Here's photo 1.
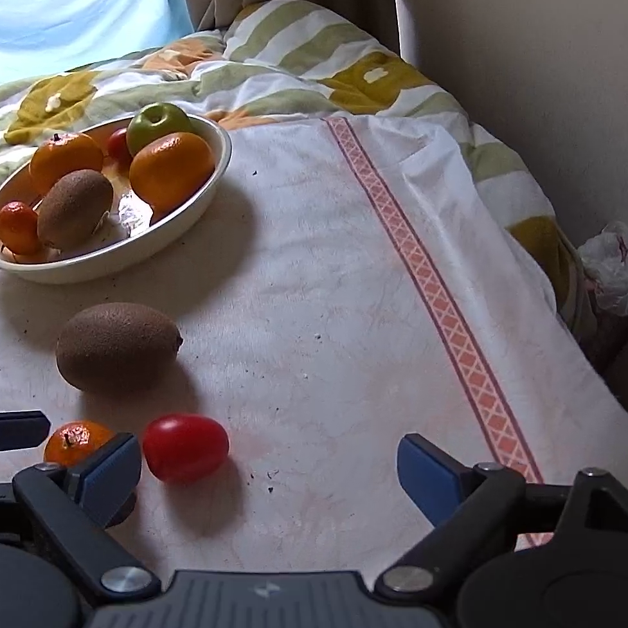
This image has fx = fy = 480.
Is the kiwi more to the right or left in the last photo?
Left
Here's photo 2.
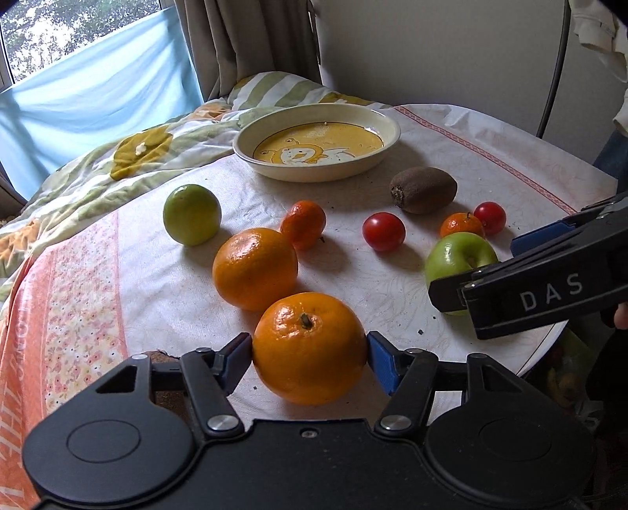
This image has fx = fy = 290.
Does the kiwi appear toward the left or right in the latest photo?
Right
